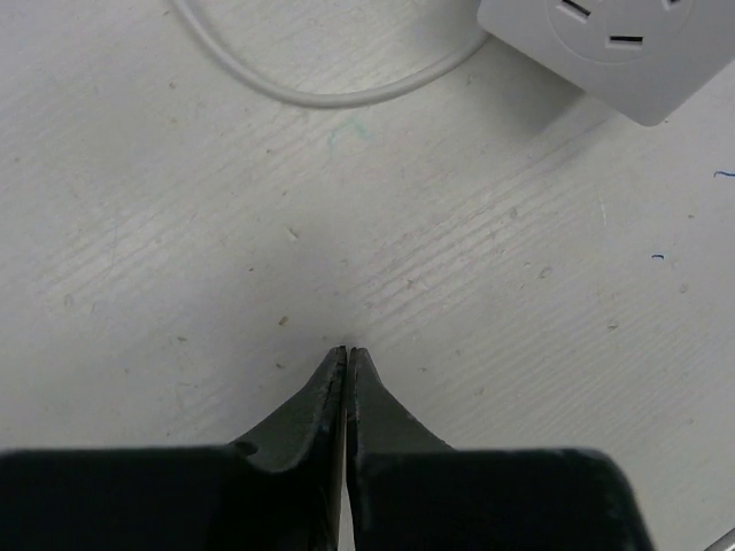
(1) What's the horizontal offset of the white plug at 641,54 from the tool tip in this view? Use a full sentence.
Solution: Seen from the wrist camera, the white plug at 641,54 is offset from the fingertips by 7.4cm to the right.
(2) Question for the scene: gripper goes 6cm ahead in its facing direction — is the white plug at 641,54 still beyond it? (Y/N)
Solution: N
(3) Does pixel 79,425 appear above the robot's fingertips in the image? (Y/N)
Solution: N.
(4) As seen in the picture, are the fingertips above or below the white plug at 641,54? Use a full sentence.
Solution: In the picture, the fingertips are below the white plug at 641,54.
